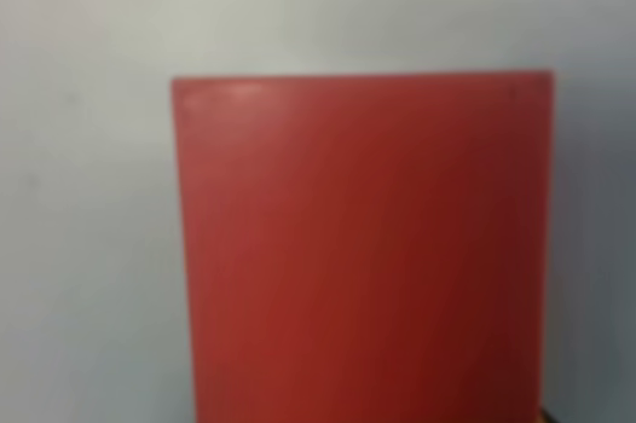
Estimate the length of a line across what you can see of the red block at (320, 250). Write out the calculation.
Actual size ≈ 4.2 cm
Edge pixels: (186, 251), (544, 249)
Apparent size = sqrt((544 - 186)^2 + (251 - 249)^2) = 358 px
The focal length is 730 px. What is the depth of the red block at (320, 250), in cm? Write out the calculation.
Distance = focal length * actual size / apparent size = 730 * 4.2 / 358 = 8.6 cm
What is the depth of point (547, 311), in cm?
13.0
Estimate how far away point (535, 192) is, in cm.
8.4
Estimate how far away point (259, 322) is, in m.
0.087
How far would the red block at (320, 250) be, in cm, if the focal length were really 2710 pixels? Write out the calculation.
Distance = focal length * actual size / apparent size = 2710 * 4.2 / 358 = 31.8 cm
